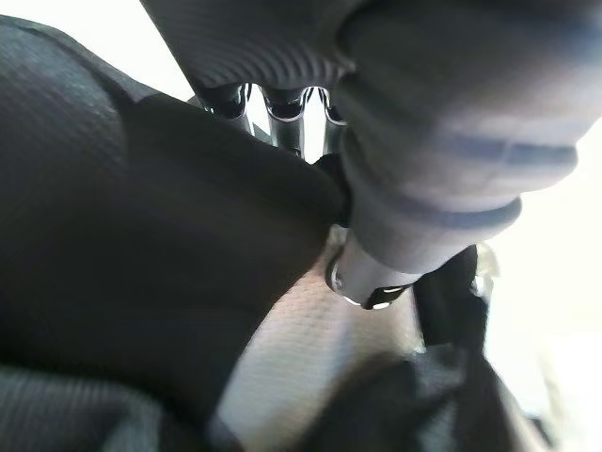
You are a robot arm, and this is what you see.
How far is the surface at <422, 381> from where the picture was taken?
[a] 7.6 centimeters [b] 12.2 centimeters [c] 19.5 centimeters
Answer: a
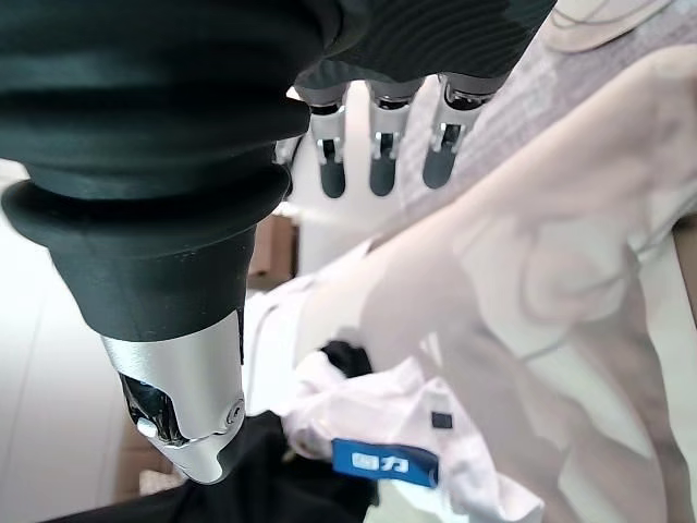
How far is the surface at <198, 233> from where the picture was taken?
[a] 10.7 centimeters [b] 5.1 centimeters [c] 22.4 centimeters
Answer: b
